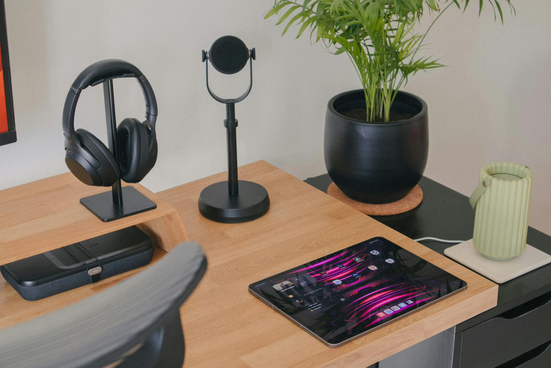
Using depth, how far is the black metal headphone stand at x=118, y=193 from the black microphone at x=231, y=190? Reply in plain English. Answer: The vector from the black metal headphone stand at x=118, y=193 to the black microphone at x=231, y=190 has a length of 0.3 m.
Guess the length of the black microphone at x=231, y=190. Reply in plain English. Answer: The real-world length of the black microphone at x=231, y=190 comes to approximately 0.3 m.
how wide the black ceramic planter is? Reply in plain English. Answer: Width-wise, the black ceramic planter comes in at 0.2 m.
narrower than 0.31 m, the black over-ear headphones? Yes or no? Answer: yes
